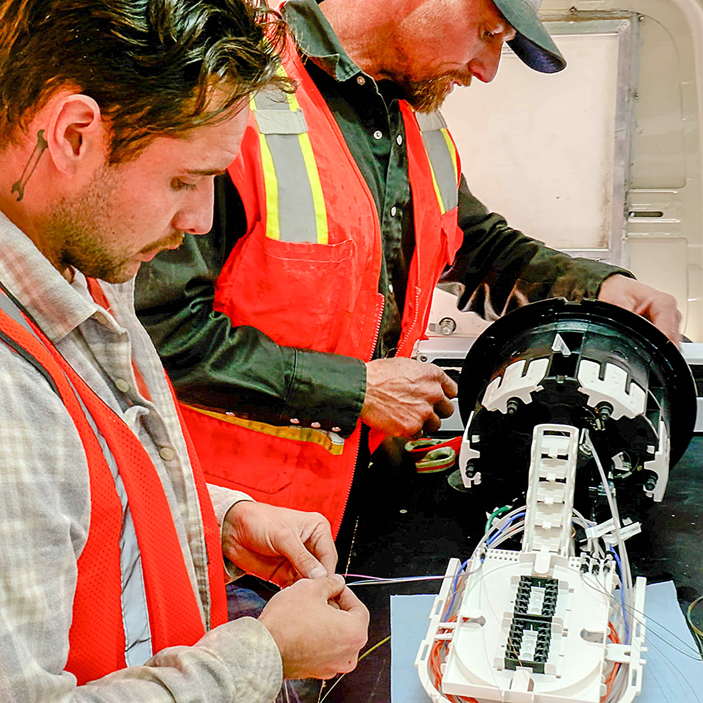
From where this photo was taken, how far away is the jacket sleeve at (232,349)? 1.518 metres
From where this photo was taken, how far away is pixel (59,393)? 1.021 metres
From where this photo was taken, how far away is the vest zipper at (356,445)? 1.639 metres
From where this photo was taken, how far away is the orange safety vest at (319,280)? 1.546 metres
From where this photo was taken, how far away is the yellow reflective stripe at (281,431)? 1.583 metres
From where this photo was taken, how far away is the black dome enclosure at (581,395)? 1.459 metres
